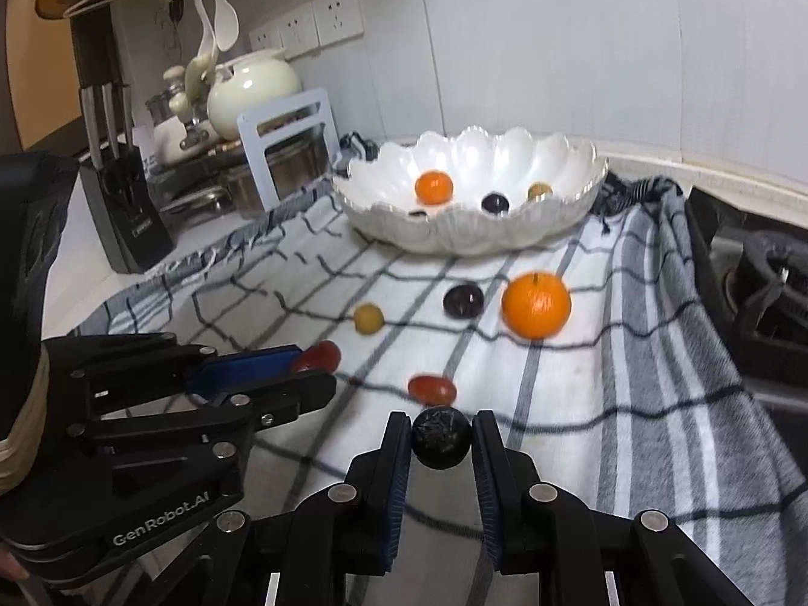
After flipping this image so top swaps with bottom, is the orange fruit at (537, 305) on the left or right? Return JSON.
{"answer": "right"}
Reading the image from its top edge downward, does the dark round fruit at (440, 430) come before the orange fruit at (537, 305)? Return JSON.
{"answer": "no"}
